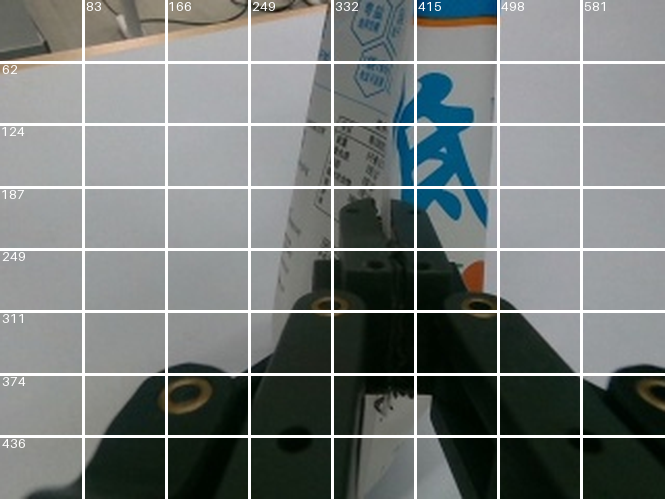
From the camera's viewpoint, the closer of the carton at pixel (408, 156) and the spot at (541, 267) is the carton at pixel (408, 156).
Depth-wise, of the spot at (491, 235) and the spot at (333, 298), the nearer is the spot at (333, 298).
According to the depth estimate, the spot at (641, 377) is 2.4 inches from the camera.
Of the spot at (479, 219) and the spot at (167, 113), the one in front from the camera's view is the spot at (479, 219).
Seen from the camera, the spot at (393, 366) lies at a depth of 3.5 inches.
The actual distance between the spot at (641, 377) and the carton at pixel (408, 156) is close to 2.9 inches.
